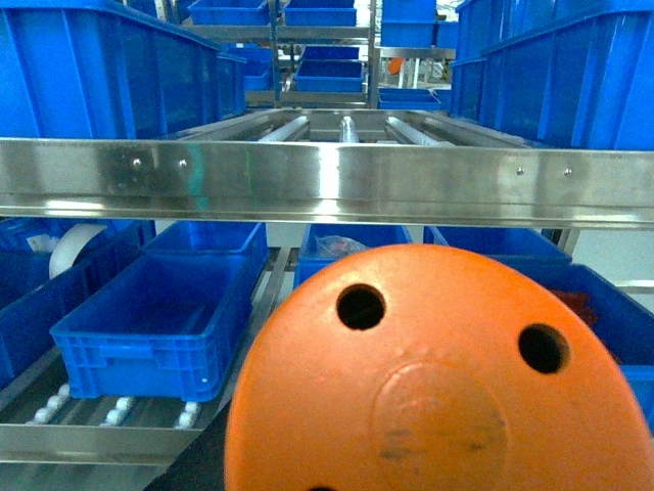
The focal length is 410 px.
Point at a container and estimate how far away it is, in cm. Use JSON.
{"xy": [126, 350], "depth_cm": 78.6}
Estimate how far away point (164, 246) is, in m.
1.360
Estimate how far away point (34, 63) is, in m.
0.473
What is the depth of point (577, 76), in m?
0.506
